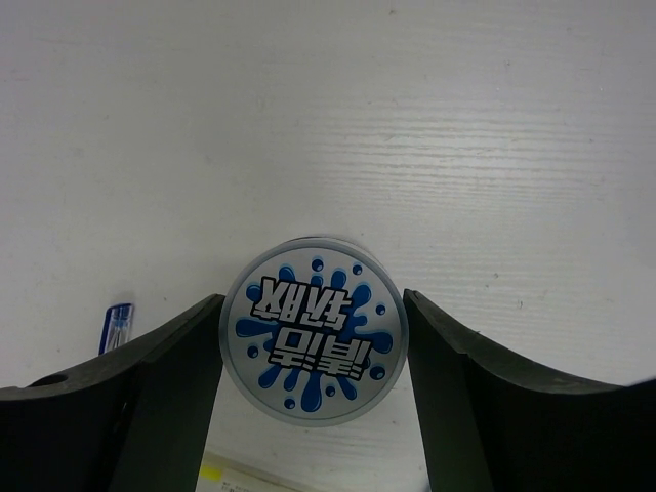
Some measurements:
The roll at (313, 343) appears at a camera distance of 13 cm.
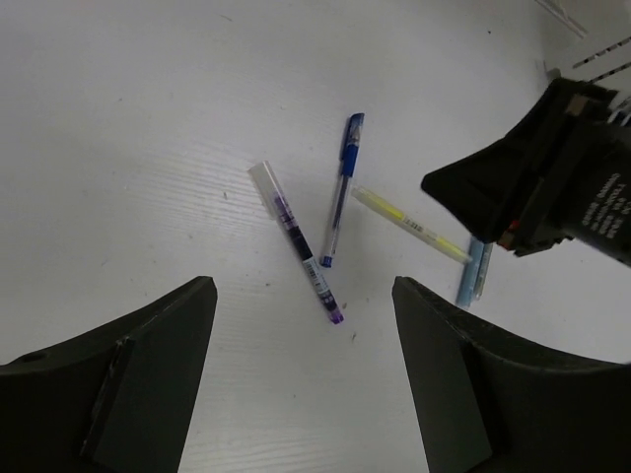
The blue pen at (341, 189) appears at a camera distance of 33 cm.
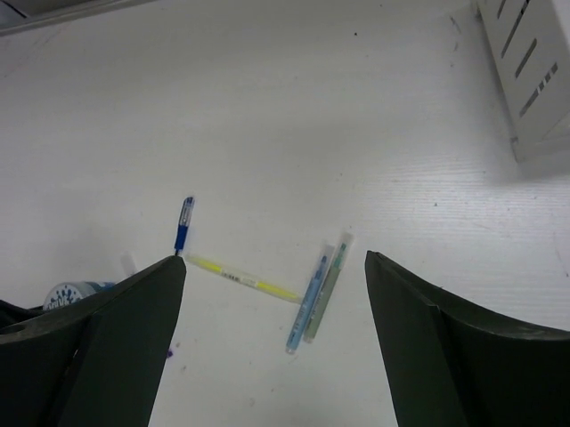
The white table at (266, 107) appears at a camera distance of 43 cm.
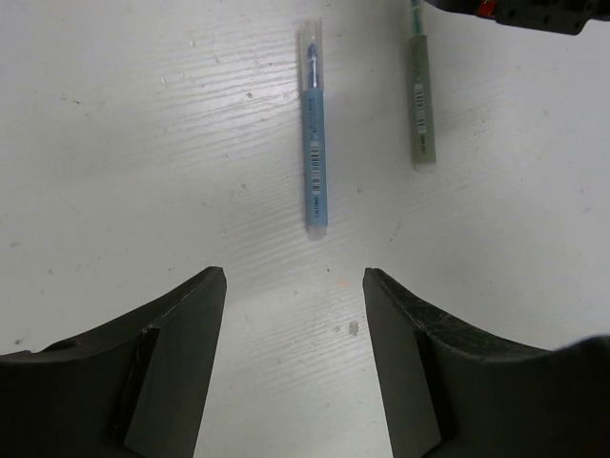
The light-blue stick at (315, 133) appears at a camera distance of 21 cm.
